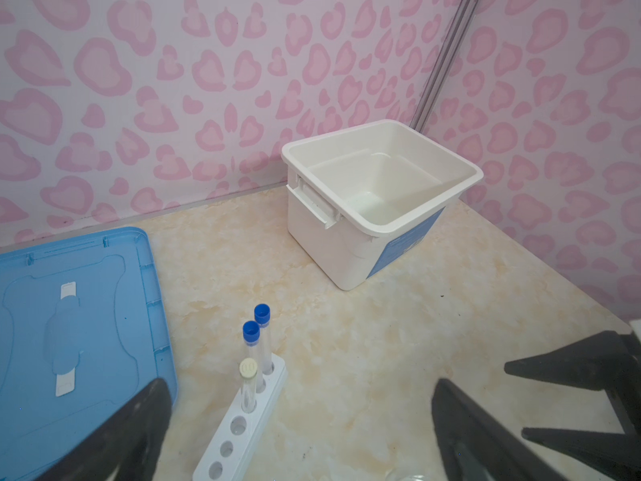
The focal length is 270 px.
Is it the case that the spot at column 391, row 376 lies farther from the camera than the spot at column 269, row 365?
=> yes
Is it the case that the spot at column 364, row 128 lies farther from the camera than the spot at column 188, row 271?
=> yes
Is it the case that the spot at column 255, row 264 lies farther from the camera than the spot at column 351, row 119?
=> no
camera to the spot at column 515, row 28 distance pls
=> 655 mm
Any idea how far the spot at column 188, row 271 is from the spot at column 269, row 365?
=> 234 mm
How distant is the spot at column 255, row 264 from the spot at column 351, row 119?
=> 463 mm
